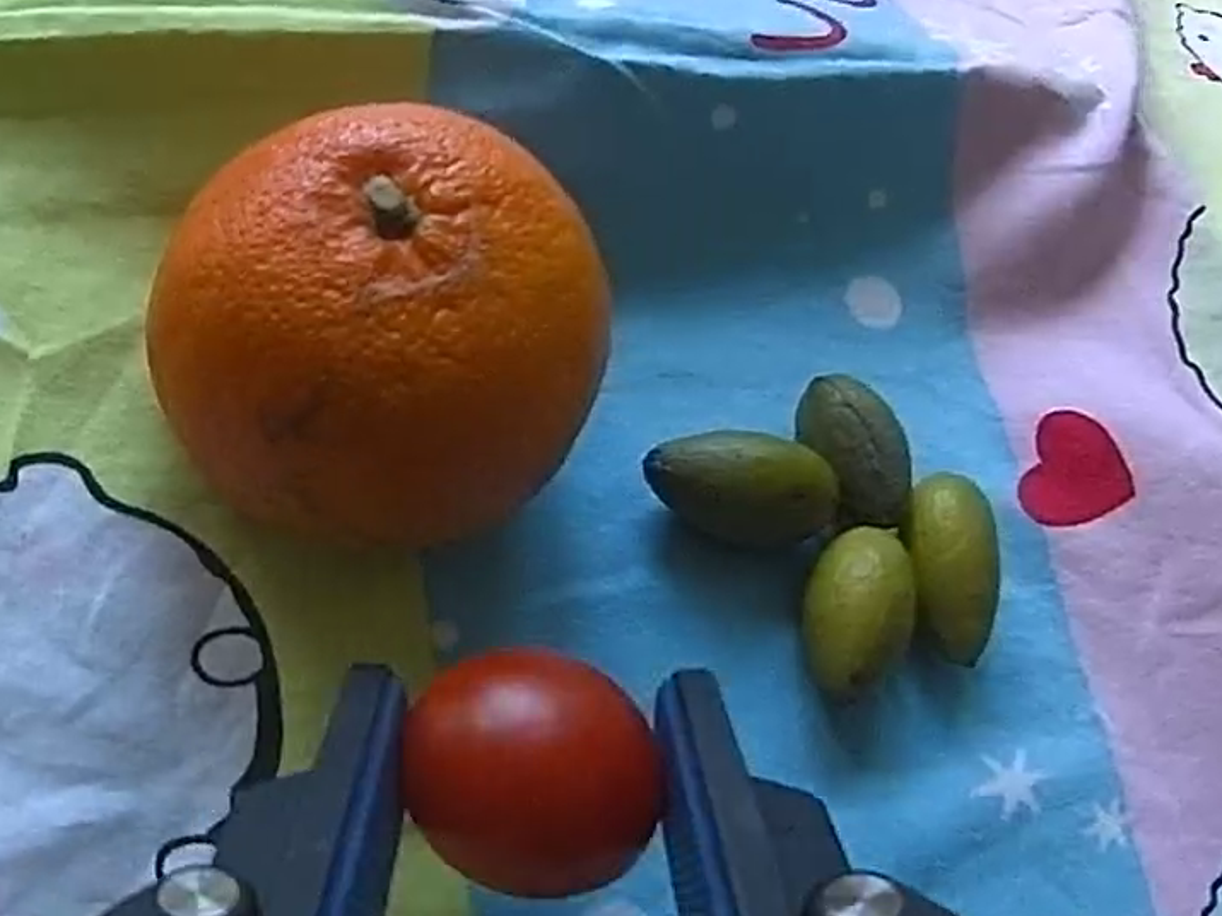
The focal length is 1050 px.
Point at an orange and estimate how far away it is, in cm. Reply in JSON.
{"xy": [380, 322], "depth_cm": 12.2}
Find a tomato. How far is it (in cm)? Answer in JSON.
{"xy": [528, 775], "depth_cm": 10.5}
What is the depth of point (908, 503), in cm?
17.3
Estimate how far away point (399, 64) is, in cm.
17.4
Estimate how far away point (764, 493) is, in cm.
16.3
